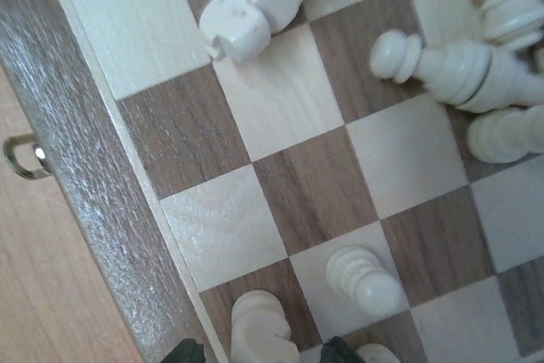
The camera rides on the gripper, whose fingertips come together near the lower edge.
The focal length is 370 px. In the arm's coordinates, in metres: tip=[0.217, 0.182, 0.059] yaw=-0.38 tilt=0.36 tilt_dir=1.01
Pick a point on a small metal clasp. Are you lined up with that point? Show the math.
Small metal clasp: pixel (27, 139)
Where the gripper would land: (262, 357)
Offset right in the image: about -0.073 m
Offset up in the image: about 0.058 m
Image right, in the arm's axes = (cos(yaw), sin(yaw)) = (cos(-0.38), sin(-0.38)) = (0.929, -0.371)
Image up, in the arm's axes = (-sin(yaw), cos(yaw)) = (0.371, 0.929)
Move = offset right * image right + offset up * image up = -0.073 * (0.929, -0.371) + 0.058 * (0.371, 0.929) = (-0.046, 0.081) m
Target = tip + move = (0.217, 0.182) + (-0.046, 0.081) = (0.171, 0.263) m
Length of the move = sqrt((-0.046)^2 + 0.081^2) = 0.093 m
Lined up (within 0.02 m)? 0.093 >= 0.02, so no
